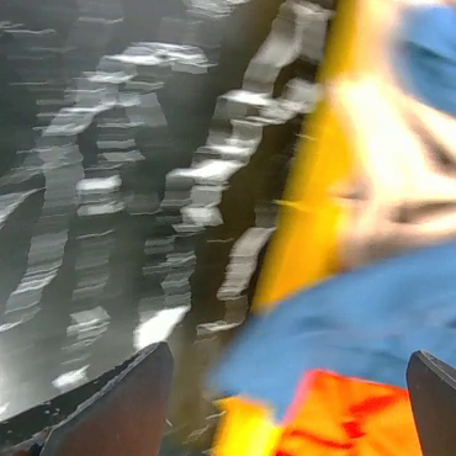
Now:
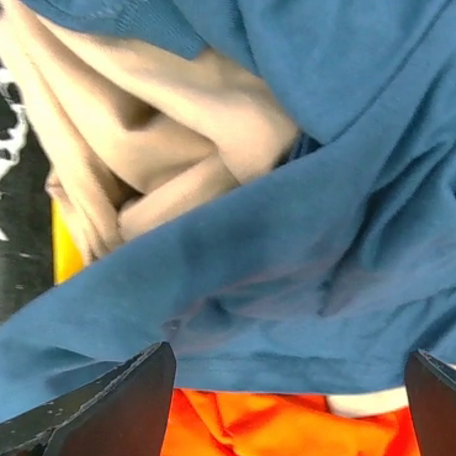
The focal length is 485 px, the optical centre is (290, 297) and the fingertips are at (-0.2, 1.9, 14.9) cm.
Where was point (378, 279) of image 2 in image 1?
out of view
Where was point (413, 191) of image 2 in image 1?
out of view
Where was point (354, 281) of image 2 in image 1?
out of view
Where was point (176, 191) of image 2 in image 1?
[455, 222]
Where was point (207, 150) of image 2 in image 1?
out of view
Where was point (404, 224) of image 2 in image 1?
out of view
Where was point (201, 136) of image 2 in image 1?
out of view
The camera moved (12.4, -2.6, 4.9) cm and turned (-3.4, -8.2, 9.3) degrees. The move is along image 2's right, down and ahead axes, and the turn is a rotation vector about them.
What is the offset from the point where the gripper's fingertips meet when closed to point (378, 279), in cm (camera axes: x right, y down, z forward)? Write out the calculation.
Same point in image 1: out of view, so can't triangulate
Depth ~ 17.7 cm
Right of the camera = (x - centre x) * depth / focal length = (378 - 290) * 17.7 / 485 = 3.2 cm
Down from the camera = (y - centre y) * depth / focal length = (279 - 297) * 17.7 / 485 = -0.7 cm
From the fingertips = (right, down, depth) - fingertips = (3.2, -0.7, 17.7) - (-0.2, 1.9, 14.9) = (3.4, -2.6, 2.8) cm
Between the fingers? no
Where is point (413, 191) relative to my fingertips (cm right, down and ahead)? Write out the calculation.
Same point in image 1: out of view, so can't triangulate
Depth ~ 15.1 cm
Right of the camera = (x - centre x) * depth / focal length = (413 - 290) * 15.1 / 485 = 3.8 cm
Down from the camera = (y - centre y) * depth / focal length = (191 - 297) * 15.1 / 485 = -3.3 cm
From the fingertips = (right, down, depth) - fingertips = (3.8, -3.3, 15.1) - (-0.2, 1.9, 14.9) = (4.0, -5.2, 0.2) cm
Between the fingers? no
